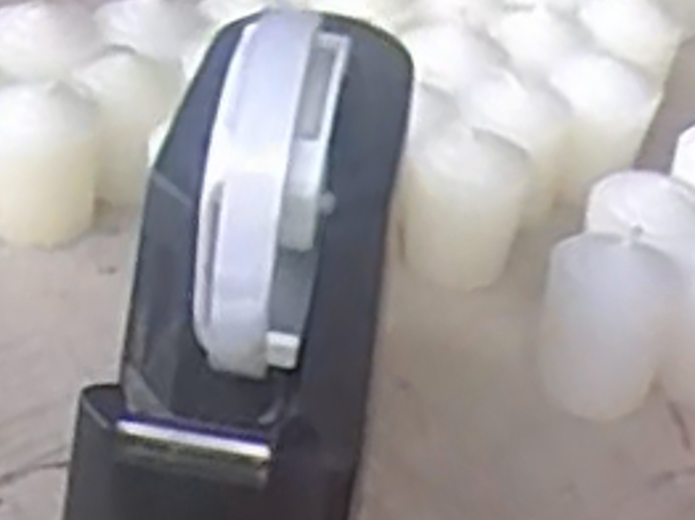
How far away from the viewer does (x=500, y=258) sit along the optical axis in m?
0.513

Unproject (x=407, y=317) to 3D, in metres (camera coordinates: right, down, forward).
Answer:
(0.018, 0.018, 0.483)

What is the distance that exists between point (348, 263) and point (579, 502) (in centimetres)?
11.6

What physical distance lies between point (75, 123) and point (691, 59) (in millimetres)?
294

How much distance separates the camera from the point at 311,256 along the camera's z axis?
0.367 m

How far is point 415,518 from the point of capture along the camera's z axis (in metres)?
0.421

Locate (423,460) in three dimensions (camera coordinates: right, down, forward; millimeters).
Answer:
(21, 57, 442)

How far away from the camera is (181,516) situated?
28.2 centimetres

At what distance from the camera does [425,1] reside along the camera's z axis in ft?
1.899

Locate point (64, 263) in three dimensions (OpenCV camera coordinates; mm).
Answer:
(-92, 1, 506)

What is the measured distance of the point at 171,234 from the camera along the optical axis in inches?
13.95

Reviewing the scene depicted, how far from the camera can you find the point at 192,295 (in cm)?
34.9

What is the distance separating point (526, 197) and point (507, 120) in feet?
0.084

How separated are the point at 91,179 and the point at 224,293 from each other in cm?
19.5

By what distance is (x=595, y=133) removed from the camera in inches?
20.96

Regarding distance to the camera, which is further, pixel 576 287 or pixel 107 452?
pixel 576 287

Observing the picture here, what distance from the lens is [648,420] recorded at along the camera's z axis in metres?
0.464

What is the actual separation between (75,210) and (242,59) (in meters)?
0.213

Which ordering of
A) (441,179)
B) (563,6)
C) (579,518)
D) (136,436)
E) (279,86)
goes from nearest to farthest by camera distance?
(136,436)
(279,86)
(579,518)
(441,179)
(563,6)

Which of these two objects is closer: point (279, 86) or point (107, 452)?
point (107, 452)

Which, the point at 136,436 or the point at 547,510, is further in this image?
the point at 547,510

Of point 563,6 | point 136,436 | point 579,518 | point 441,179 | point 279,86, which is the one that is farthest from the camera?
point 563,6

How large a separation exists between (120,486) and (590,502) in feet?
0.607
